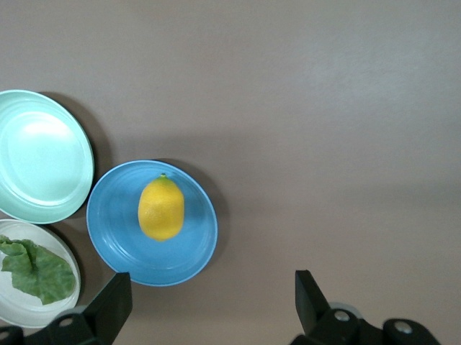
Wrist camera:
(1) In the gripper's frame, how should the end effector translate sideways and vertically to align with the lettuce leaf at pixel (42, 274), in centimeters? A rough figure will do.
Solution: Move 30 cm to the left and 14 cm down.
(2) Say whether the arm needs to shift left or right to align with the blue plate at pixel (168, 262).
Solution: Hmm, left.
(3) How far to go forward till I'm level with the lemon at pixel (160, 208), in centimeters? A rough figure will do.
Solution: 19 cm ahead.
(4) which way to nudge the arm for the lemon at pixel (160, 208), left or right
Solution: I'd say left.
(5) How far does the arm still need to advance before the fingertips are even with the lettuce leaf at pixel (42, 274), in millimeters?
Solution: Roughly 284 mm ahead of the tips.
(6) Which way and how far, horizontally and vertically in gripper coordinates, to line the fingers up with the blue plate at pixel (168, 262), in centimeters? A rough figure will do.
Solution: In the gripper frame, pointing the fingers straight at the blue plate at pixel (168, 262) calls for a shift of 8 cm to the left and 11 cm down.
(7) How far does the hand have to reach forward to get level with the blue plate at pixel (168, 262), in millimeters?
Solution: About 254 mm, forward only.
